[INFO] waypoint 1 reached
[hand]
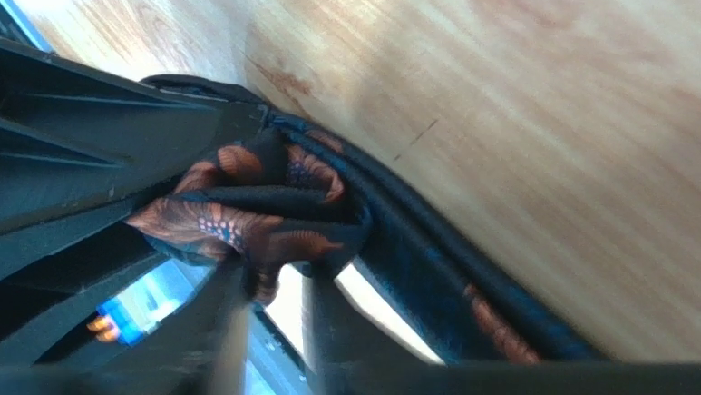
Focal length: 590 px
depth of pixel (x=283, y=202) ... 129 mm.
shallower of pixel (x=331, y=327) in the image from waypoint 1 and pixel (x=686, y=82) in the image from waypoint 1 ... Pixel (x=686, y=82) in the image from waypoint 1.
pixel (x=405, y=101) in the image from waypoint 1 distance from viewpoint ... 109 mm.
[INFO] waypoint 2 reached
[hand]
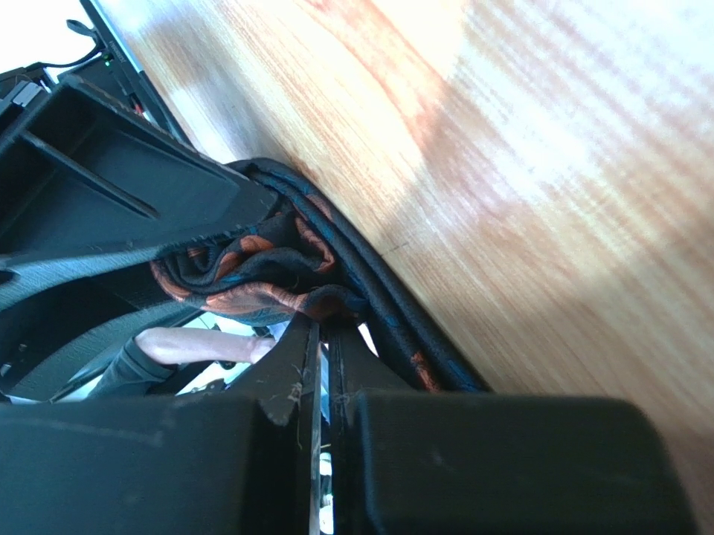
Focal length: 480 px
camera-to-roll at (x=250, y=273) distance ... 130 mm.
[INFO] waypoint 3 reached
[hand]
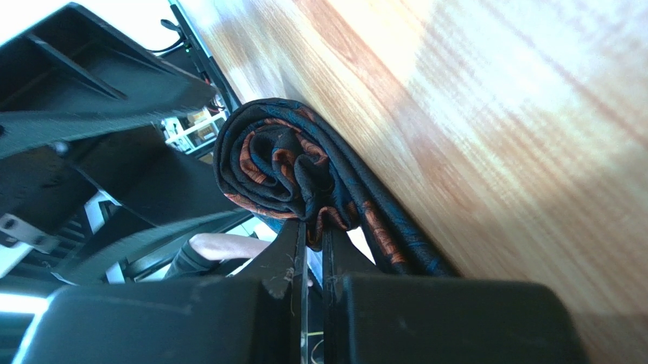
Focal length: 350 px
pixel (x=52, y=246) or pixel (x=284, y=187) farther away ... Pixel (x=52, y=246).
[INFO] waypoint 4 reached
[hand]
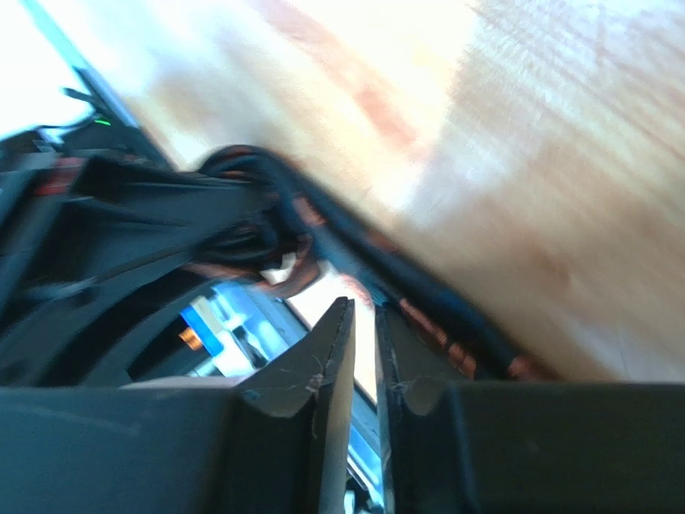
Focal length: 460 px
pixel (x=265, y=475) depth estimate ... 45 mm.
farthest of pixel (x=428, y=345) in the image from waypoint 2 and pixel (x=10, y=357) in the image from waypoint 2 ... Pixel (x=10, y=357) in the image from waypoint 2.
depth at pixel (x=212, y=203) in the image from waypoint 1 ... 127 mm.
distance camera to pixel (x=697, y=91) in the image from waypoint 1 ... 67 mm.
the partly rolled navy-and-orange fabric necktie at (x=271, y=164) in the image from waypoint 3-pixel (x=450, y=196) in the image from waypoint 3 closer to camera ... Pixel (x=450, y=196) in the image from waypoint 3.
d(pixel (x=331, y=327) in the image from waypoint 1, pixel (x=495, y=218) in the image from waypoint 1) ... 36 mm.
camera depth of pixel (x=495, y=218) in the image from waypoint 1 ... 108 mm.
